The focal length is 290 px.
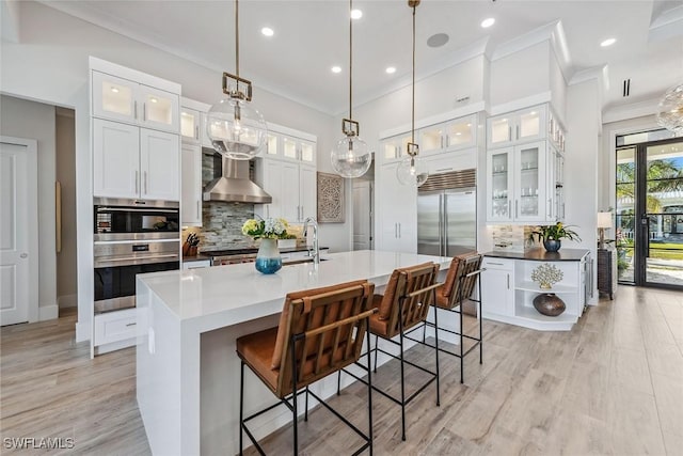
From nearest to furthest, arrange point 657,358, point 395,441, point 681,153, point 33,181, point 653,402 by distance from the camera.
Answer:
point 395,441 → point 653,402 → point 657,358 → point 33,181 → point 681,153

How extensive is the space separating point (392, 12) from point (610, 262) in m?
5.23

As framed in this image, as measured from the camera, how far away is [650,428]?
1.84 meters

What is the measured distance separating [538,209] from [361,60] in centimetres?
336

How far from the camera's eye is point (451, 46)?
4051 mm

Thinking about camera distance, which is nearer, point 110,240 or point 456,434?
point 456,434

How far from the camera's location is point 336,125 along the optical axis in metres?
6.31

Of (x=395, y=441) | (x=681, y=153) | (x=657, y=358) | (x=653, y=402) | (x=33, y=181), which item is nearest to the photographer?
(x=395, y=441)

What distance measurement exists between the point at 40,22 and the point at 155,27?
1.09 meters

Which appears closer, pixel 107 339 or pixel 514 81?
pixel 107 339

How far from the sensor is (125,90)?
3.13 meters

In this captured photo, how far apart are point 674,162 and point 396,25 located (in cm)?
616

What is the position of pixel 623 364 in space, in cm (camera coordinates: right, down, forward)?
(263, 127, 267)

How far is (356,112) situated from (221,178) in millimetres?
3175

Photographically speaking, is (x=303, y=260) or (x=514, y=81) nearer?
(x=303, y=260)

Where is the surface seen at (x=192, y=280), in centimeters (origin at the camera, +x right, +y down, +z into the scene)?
(-99, 35, 191)

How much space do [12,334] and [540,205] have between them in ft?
22.1

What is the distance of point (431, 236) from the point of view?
14.8 ft

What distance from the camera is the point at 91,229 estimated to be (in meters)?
2.99

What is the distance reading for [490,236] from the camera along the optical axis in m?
4.42

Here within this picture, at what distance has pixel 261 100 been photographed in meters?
5.08

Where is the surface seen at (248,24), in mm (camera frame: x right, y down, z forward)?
(-1169, -2551, 3592)

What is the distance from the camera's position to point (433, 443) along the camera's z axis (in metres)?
1.74
